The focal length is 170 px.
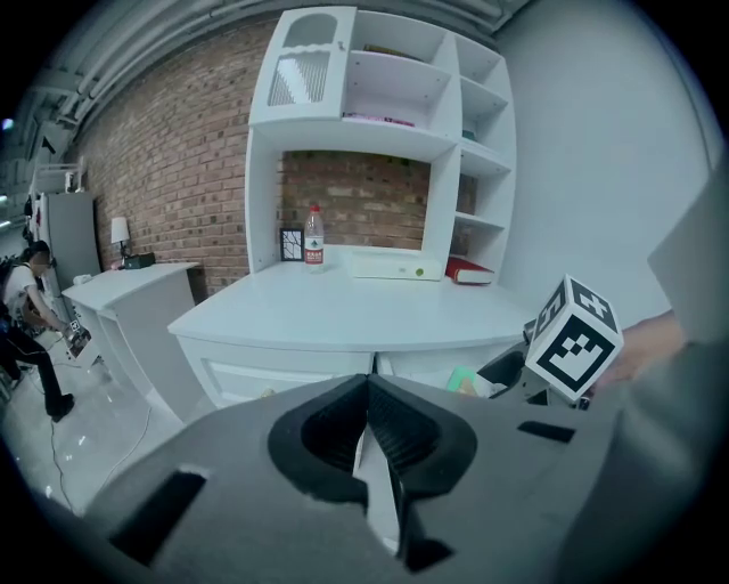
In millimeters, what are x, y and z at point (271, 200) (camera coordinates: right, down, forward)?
(-393, -383, 626)

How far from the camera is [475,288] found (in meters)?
0.579

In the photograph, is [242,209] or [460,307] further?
[242,209]

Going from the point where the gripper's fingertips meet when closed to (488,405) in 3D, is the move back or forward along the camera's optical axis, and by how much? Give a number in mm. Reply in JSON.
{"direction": "back", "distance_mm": 51}

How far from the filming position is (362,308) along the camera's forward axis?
1.213 ft

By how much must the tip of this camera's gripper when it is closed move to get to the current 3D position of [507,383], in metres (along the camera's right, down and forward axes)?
(0.206, 0.087, 0.085)

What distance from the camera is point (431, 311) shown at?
14.71 inches

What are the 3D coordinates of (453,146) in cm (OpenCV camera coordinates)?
(31.8, -51.4, 46.5)

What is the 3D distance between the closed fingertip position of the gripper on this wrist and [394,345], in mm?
160

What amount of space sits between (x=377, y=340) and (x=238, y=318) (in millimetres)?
266

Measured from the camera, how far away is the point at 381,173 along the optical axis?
0.732 meters

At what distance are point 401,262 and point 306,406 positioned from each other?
546 mm

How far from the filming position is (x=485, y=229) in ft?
2.229

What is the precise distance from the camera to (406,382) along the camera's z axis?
0.095 meters

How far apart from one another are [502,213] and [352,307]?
0.730 m

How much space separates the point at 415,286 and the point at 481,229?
1.704 feet

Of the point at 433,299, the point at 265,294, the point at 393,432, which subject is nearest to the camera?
the point at 393,432

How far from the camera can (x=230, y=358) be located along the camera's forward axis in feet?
0.838

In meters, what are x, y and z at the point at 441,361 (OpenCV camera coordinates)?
(0.172, 0.158, 0.352)

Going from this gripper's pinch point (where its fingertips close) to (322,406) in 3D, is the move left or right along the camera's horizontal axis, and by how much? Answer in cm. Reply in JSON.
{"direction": "left", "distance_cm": 2.7}

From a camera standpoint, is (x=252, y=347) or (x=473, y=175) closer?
(x=252, y=347)

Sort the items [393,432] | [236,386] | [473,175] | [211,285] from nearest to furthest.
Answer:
[393,432] < [236,386] < [473,175] < [211,285]

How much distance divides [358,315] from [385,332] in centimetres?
7.3

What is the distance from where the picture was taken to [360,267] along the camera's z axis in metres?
0.567

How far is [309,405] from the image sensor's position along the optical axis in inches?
2.70

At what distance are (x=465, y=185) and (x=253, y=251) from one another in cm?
105.3
